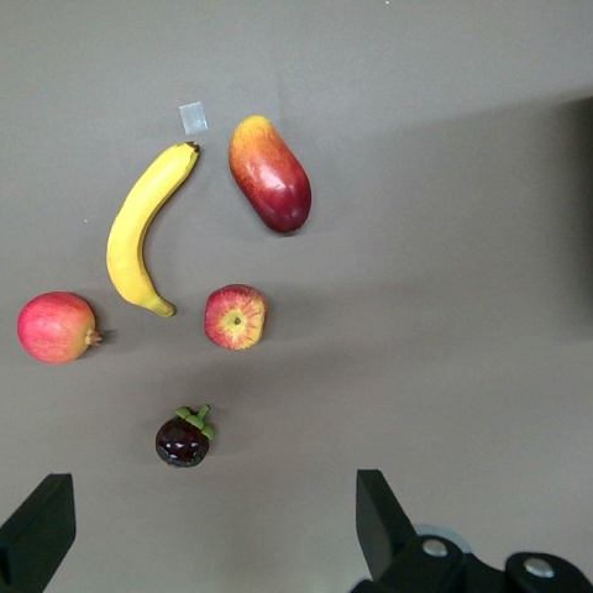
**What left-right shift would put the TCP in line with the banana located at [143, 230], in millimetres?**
Just about 102 millimeters left.

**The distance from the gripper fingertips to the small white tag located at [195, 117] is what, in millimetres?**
432 millimeters, roughly.

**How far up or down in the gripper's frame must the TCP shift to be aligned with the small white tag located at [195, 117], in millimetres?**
It's 227 millimeters up.

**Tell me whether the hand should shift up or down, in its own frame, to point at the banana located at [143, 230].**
Shift up.

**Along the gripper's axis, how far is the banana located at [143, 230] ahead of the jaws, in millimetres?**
Looks like 357 millimeters.

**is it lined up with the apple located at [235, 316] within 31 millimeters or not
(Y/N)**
Y

